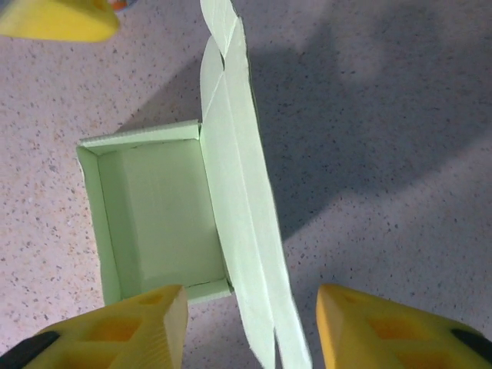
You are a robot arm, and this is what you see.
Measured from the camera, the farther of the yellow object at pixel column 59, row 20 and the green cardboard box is the green cardboard box.
